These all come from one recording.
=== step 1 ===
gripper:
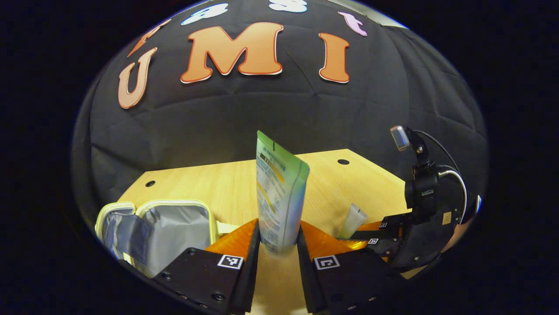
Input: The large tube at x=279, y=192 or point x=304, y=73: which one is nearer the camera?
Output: the large tube at x=279, y=192
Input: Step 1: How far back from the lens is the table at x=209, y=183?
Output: 18.0 inches
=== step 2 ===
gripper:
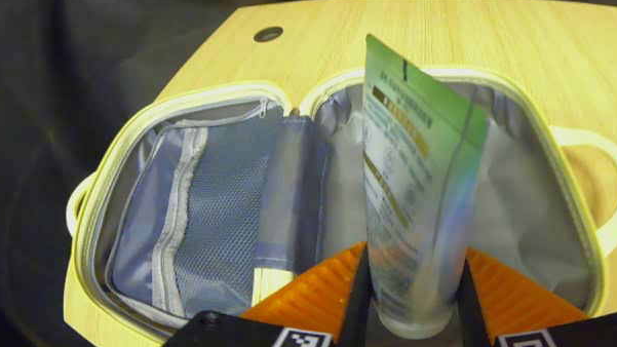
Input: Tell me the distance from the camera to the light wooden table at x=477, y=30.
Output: 16.7 inches
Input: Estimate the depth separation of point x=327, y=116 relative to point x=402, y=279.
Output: 8.6 inches
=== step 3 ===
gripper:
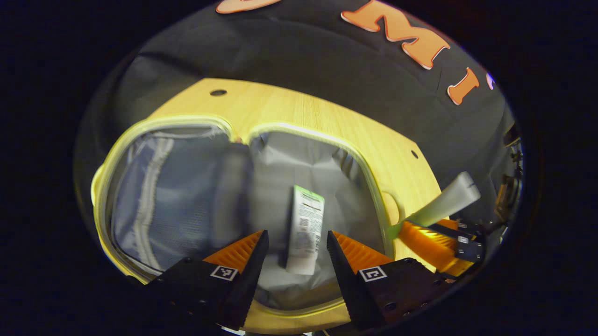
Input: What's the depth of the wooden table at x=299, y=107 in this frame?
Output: 16.9 inches
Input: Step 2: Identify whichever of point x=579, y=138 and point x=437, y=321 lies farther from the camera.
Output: point x=579, y=138
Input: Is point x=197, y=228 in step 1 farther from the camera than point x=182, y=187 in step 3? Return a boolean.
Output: true
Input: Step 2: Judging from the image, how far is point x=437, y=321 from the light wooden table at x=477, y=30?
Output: 19.7 inches
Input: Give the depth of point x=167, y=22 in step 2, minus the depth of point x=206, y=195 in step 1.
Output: 9.8 inches
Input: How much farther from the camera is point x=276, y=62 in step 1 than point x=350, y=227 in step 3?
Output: 6.8 inches
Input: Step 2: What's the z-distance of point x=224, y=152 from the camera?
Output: 13.2 inches
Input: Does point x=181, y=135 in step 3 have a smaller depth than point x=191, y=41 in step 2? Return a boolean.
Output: true
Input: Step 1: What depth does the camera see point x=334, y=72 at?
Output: 17.5 inches
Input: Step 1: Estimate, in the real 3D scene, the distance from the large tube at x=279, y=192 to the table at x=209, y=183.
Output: 17.9 inches
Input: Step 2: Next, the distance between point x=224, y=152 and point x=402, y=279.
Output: 10.4 inches
